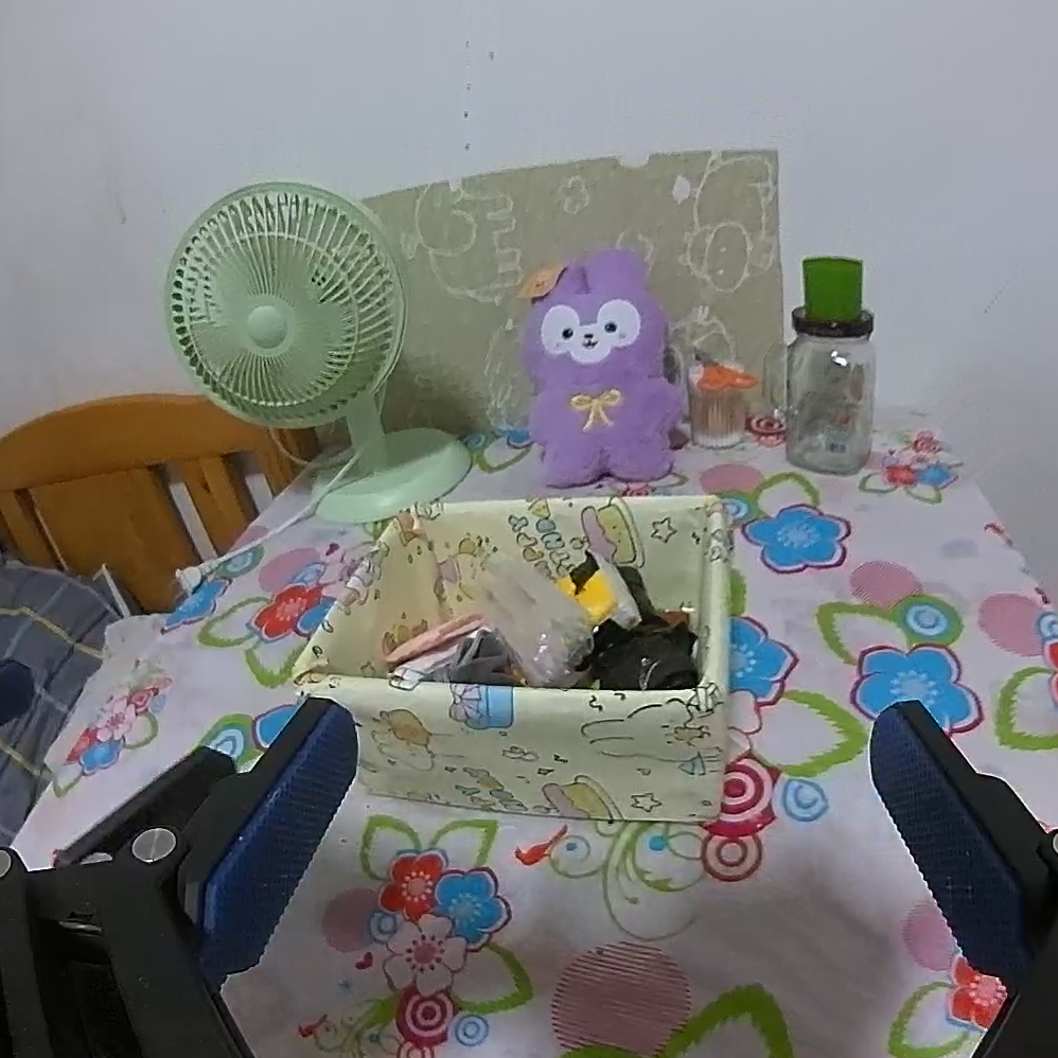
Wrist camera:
Prompt: If the camera had to dodge the green desk fan near (x=284, y=293), which way should it dodge, left or right?
Response: right

Prompt: Which of the image's two halves, right or left, should you print if you want the green desk fan near (x=284, y=293) in the print?
Response: left

